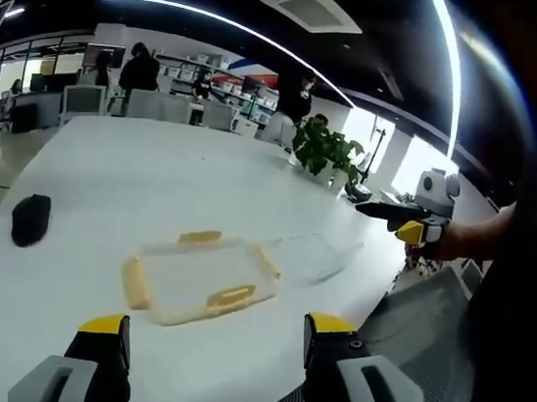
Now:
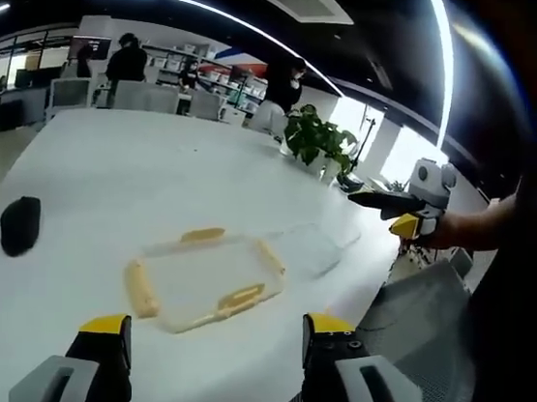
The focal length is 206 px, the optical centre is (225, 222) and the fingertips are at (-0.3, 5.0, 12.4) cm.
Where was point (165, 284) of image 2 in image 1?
[161, 281]
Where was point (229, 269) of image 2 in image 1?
[224, 270]
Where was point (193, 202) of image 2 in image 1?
[195, 207]
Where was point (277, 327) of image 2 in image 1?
[270, 330]
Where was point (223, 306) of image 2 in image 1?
[213, 304]
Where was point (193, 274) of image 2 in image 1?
[189, 273]
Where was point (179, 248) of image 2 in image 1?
[178, 249]
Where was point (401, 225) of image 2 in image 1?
[406, 230]
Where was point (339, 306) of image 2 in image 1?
[338, 310]
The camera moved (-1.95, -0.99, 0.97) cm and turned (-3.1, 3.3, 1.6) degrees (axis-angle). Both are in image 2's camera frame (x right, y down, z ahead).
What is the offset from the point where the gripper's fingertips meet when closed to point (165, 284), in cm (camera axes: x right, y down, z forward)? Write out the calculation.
In image 1: (161, 281)
Lens distortion: small
Without the rotation = (161, 281) rotated by (3.1, -3.3, -1.6) degrees = (150, 272)
Parallax in x = 150 − 165 = -15 px
Pixels from centre = 150 − 225 = -75 px
Depth = (focal length × move right − pixels from centre × move ahead) / parallax = (206 × (-1.95) − (-75) × 0.97) / (-15) = (-401.7 − (-72.75)) / (-15) = -328.95 / (-15) = 21.9 cm
Right of the camera ≈ -6.8 cm
Down from the camera ≈ 7.1 cm
From the fingertips = (right, down, depth) − fingertips = (-6.8, 7.1, 21.9) − (-0.3, 5.0, 12.4) = (-6.5, 2.1, 9.5) cm
Between the fingers? no
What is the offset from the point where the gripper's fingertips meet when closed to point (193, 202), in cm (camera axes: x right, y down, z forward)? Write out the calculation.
In image 1: (195, 207)
Lens distortion: too large to triangulate
Depth by eye ≈ 35.6 cm
Right of the camera ≈ -5.8 cm
Down from the camera ≈ -3.5 cm
From the fingertips = (right, down, depth) − fingertips = (-5.8, -3.5, 35.6) − (-0.3, 5.0, 12.4) = (-5.5, -8.5, 23.2) cm
Between the fingers? no
